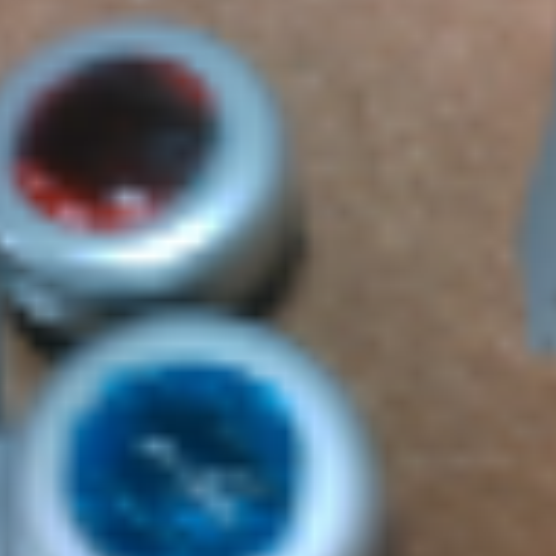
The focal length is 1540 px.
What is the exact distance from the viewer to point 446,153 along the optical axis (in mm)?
346

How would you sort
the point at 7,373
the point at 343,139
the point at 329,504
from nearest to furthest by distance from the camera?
the point at 329,504 < the point at 7,373 < the point at 343,139

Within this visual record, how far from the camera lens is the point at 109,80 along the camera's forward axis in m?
0.313

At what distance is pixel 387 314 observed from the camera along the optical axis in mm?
326

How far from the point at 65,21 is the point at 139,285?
0.108 meters

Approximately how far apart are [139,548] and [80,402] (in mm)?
30

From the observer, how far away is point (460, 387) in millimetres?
315

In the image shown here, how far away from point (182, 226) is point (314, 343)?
0.044 m

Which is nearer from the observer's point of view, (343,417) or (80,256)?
(343,417)

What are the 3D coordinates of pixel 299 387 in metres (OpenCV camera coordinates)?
(0.004, 0.020, 0.275)

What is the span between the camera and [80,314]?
1.000 feet

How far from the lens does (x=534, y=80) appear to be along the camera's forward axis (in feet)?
1.163

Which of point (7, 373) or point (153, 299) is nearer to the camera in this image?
point (153, 299)

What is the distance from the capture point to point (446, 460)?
0.307 m

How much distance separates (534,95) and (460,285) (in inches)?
2.09

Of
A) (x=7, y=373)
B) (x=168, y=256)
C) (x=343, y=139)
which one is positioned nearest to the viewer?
(x=168, y=256)

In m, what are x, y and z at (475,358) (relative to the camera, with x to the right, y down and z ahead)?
(0.040, 0.017, 0.318)

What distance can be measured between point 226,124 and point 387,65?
0.067 metres

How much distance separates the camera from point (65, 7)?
0.381 m

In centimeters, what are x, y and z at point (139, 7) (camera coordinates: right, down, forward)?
(-3.4, -6.7, 37.9)

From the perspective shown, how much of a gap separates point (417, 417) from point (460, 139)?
0.230 ft

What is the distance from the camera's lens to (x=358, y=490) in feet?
0.872
